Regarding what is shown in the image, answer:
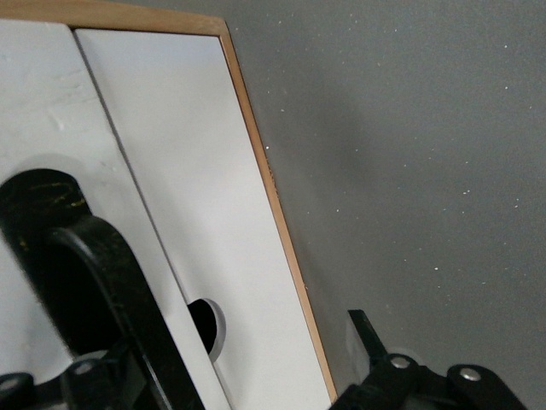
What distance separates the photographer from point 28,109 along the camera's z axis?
0.122m

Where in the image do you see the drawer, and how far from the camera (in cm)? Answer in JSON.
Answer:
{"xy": [197, 231], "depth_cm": 18.4}

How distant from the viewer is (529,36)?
0.513 ft

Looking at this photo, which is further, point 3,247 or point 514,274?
point 514,274

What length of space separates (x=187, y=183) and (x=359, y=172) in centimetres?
11.4

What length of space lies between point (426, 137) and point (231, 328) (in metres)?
0.164

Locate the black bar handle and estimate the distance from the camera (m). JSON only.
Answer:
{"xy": [112, 283], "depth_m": 0.110}

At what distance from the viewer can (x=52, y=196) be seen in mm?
123

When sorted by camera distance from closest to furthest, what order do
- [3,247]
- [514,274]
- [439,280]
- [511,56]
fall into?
[3,247], [511,56], [514,274], [439,280]

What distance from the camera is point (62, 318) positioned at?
0.121m

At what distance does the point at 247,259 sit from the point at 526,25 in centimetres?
19.4

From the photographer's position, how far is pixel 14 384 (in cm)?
9.6

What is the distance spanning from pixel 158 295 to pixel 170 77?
4.57 inches

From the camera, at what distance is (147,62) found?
0.168 m

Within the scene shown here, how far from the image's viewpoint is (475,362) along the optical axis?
234 mm

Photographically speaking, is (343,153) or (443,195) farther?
(343,153)

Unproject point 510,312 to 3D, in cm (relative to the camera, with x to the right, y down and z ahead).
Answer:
(15.0, 6.6, 20.9)

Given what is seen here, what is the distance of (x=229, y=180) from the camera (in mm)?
213

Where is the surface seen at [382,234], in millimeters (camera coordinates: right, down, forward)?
(75, 18, 232)
